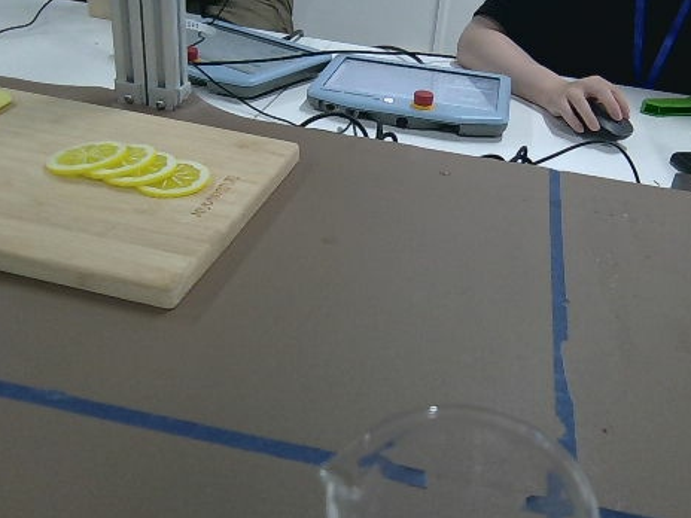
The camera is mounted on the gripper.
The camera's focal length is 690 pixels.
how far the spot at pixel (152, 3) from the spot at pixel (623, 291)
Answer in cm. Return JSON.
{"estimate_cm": 47.3}
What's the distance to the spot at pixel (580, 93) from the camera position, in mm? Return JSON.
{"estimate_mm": 1007}
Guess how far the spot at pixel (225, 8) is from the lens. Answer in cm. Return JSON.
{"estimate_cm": 154.2}
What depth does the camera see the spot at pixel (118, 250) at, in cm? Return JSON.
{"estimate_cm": 45.1}
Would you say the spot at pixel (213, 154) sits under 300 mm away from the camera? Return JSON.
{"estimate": false}
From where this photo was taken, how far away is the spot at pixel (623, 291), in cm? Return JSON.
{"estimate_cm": 48.5}
